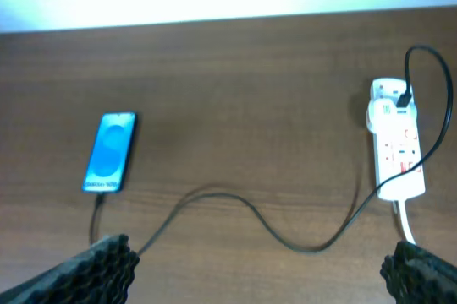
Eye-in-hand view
**Which horizontal direction in the image must a gripper holding the white adapter go to deliver it to the phone, left or right?**
left

**A curtain drawn across the picture starting from the right side would cover which first, the phone or the white adapter?**
the white adapter

